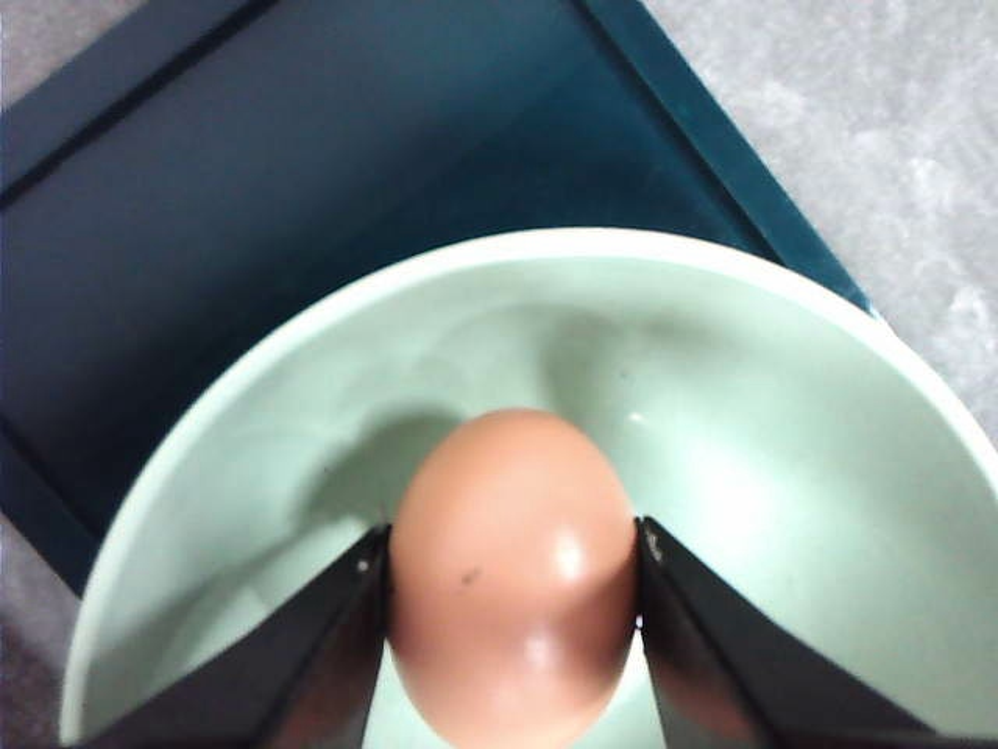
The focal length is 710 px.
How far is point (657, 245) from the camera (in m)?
0.094
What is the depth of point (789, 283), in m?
0.095
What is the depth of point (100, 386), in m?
0.143
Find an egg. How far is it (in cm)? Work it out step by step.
Position in the image: (515, 539)
Opposite edges: (390, 578), (637, 578)
Size in pixels = 637 - 390 = 247 px
Real size ≈ 3.9 cm
Depth = focal length · real size / size in pixels = 710 · 3.9 / 247 = 11.2 cm
